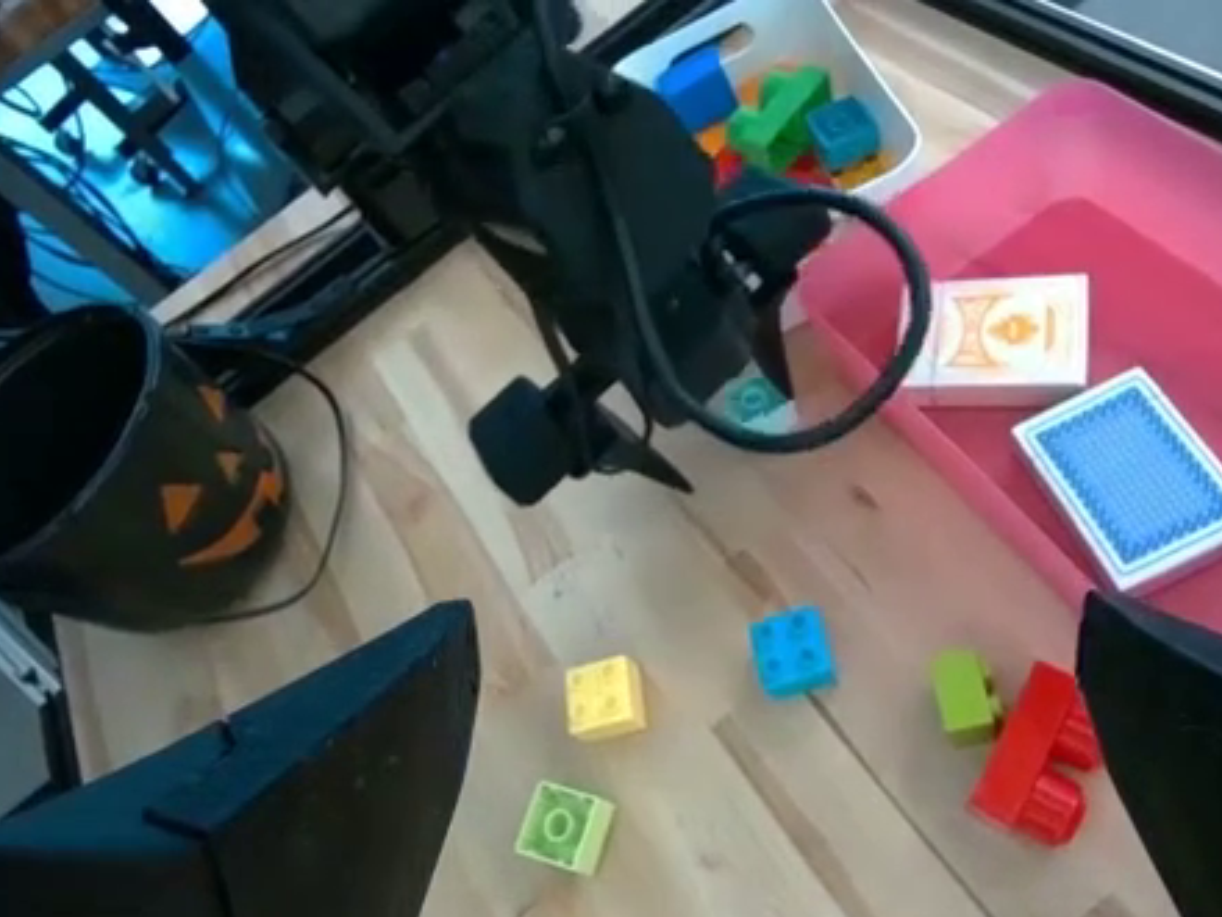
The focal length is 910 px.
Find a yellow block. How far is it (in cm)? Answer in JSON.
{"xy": [604, 690], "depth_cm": 42.6}
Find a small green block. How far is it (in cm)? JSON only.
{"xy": [562, 837], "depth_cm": 39.5}
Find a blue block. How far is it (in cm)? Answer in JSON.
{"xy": [790, 648], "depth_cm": 40.5}
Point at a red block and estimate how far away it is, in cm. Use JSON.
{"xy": [1026, 796], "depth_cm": 33.6}
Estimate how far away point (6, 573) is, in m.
0.437
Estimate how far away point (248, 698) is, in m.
0.517
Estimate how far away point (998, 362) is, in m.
0.440
